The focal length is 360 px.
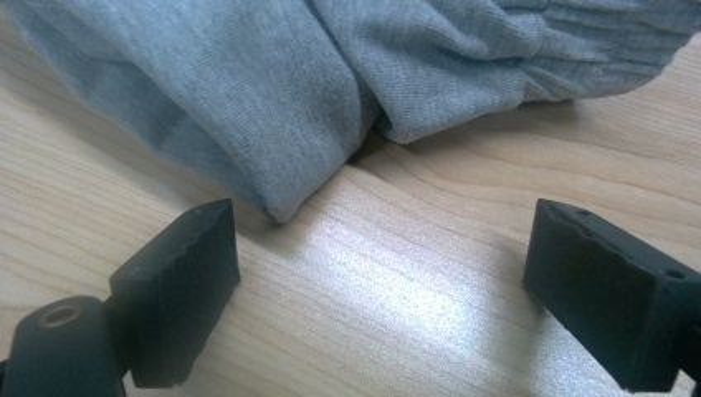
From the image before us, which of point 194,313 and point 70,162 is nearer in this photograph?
point 194,313

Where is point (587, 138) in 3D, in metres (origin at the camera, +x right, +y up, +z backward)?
(0.083, 0.021, -0.124)

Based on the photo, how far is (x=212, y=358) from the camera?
3.65 inches

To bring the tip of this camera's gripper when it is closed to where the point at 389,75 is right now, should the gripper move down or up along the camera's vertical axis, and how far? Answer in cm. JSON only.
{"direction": "up", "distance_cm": 4.0}

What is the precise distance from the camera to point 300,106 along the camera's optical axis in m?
0.098

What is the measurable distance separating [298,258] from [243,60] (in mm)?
55

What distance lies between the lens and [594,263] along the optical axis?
0.068m

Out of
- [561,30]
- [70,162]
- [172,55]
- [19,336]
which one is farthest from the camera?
[70,162]

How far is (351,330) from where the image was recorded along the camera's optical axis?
0.314 feet

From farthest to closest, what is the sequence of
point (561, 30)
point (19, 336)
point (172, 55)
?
1. point (561, 30)
2. point (172, 55)
3. point (19, 336)

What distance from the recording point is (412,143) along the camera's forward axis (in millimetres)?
124

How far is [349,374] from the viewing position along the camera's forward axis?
0.091m

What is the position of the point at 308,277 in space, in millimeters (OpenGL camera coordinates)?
(-12, -23, -103)

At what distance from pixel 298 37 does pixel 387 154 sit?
0.156ft

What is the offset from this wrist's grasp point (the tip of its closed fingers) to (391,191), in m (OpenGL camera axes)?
(0.004, 0.009, -0.003)

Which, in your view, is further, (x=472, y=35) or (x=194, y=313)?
(x=472, y=35)

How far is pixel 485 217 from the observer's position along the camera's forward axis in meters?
0.111

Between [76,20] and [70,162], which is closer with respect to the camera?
[76,20]

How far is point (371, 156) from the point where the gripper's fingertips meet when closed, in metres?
0.023

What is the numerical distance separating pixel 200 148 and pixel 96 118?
0.179 ft

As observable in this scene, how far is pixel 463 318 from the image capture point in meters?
0.097

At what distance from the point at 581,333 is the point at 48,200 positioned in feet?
0.490

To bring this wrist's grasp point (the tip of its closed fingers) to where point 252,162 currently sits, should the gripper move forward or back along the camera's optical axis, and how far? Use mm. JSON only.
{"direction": "back", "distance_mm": 23}

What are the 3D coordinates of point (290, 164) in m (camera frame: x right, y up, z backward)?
(-0.016, 0.009, -0.096)

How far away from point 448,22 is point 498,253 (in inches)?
2.62

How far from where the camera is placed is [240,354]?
0.305 ft

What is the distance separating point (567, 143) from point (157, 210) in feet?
0.450
